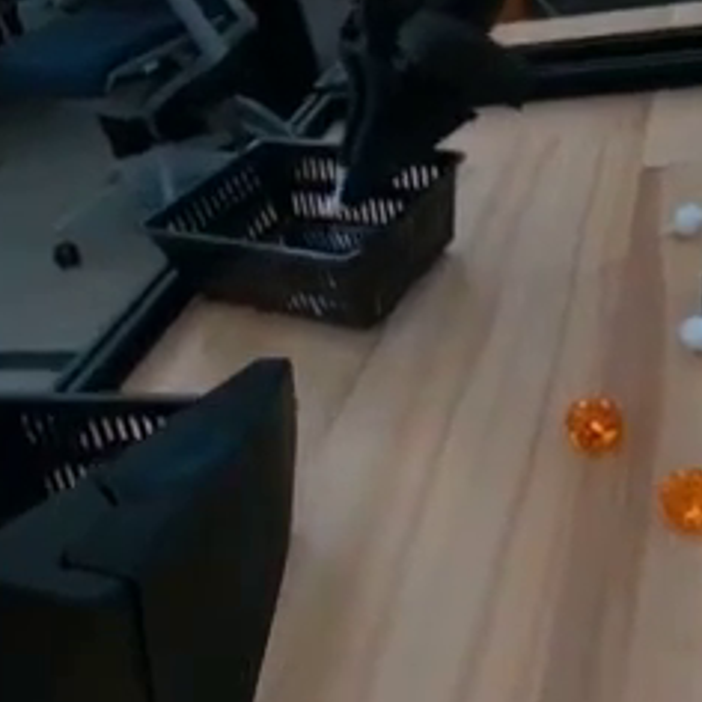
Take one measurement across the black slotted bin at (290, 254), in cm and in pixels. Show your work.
Physical span ≈ 16.7 cm
Opposite edges: (150, 221), (449, 243)
Span in the image = sqrt((449 - 150)^2 + (243 - 221)^2) = 300 px
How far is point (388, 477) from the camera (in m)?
0.40
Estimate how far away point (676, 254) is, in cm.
49.7
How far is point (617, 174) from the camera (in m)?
0.58
